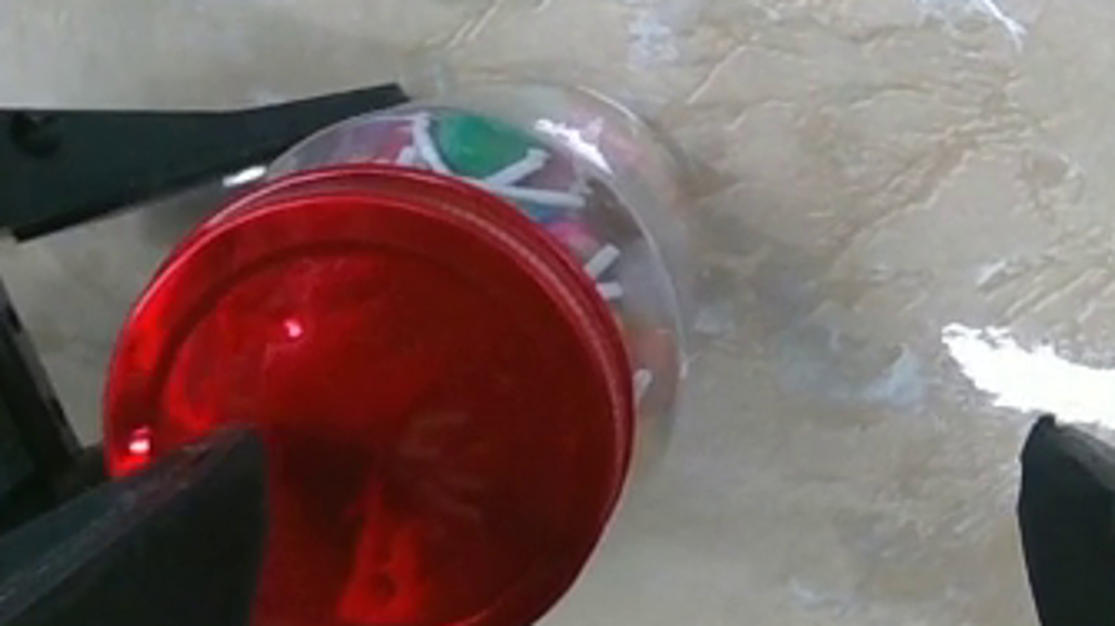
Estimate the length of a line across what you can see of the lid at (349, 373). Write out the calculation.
Real size ≈ 6.2 cm
Edge pixels: (219, 214), (545, 610)
Apparent size = sqrt((545 - 219)^2 + (610 - 214)^2) = 513 px
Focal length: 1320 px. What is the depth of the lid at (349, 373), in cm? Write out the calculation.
Distance = focal length * real size / apparent size = 1320 * 6.2 / 513 = 16.0 cm
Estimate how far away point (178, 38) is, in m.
0.282
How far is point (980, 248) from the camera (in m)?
0.277
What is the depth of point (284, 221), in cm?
15.5
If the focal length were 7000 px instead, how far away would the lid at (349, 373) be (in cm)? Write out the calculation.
Distance = focal length * real size / apparent size = 7000 * 6.2 / 513 = 84.6 cm
